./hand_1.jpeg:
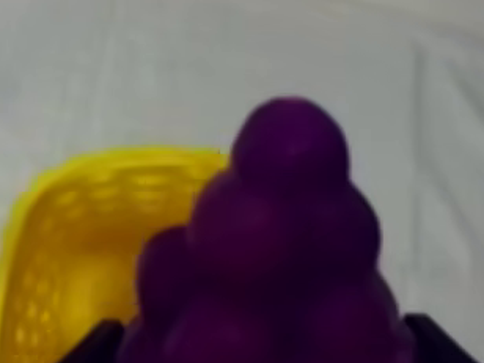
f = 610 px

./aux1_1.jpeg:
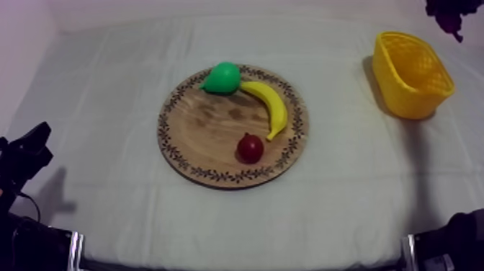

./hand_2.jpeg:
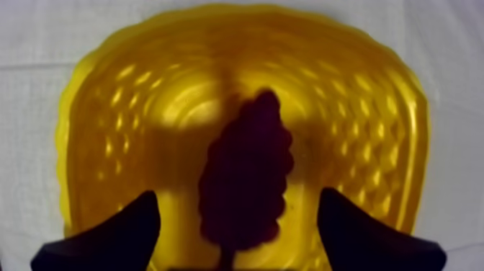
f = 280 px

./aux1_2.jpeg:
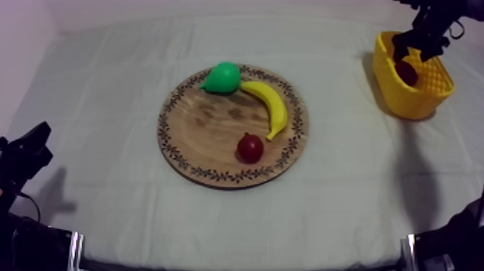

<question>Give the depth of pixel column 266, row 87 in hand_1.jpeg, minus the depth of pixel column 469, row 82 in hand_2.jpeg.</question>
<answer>7.5 inches</answer>
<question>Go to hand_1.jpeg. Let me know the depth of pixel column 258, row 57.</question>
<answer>about 16.8 inches</answer>
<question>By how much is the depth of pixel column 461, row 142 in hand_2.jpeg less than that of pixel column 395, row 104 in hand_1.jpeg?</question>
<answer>7.7 inches</answer>
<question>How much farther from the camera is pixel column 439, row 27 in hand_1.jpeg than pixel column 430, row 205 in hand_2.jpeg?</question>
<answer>8.8 inches</answer>
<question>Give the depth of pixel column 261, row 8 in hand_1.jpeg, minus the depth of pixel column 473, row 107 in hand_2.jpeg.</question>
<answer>8.1 inches</answer>
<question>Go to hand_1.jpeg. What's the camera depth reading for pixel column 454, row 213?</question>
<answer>about 16.3 inches</answer>
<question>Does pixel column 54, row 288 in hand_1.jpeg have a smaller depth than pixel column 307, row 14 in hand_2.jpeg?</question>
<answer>no</answer>
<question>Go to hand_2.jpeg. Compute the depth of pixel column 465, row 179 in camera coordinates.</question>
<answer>about 9.6 inches</answer>
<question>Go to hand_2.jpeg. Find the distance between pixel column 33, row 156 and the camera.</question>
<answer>about 7.8 inches</answer>
